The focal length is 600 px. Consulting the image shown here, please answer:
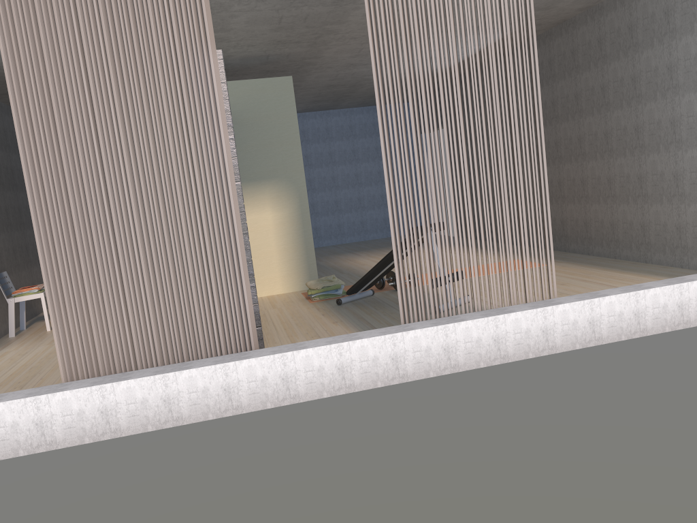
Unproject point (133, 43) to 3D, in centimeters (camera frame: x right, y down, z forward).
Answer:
(-120, -121, 336)

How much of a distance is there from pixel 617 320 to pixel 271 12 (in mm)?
3824

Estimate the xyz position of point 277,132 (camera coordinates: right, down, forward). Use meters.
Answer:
(-0.83, -1.51, 7.04)

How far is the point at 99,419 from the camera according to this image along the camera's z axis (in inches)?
130

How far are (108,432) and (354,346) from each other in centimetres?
145

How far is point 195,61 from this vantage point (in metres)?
3.43

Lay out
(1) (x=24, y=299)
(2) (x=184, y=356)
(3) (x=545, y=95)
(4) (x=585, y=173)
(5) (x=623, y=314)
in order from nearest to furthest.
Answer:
(2) (x=184, y=356), (5) (x=623, y=314), (1) (x=24, y=299), (4) (x=585, y=173), (3) (x=545, y=95)

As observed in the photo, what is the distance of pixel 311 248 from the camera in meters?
7.26

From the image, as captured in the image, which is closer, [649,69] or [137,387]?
[137,387]

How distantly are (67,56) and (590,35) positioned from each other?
18.2ft

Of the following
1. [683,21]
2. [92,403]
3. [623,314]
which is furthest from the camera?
[683,21]

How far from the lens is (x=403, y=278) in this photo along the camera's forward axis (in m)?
3.84

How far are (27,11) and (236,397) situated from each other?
2.39 meters

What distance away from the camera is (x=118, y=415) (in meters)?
3.32

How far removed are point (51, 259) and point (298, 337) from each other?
209 cm

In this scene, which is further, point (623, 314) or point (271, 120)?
point (271, 120)

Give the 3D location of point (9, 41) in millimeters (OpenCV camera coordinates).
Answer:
(-1819, -1180, 3236)

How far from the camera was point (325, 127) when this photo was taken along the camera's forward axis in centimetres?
1241

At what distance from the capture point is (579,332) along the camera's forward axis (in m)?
3.89

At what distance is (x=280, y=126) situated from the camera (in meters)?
7.04

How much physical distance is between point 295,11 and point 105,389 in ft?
12.2

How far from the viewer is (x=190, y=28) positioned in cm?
341

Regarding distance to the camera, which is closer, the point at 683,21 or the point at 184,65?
the point at 184,65
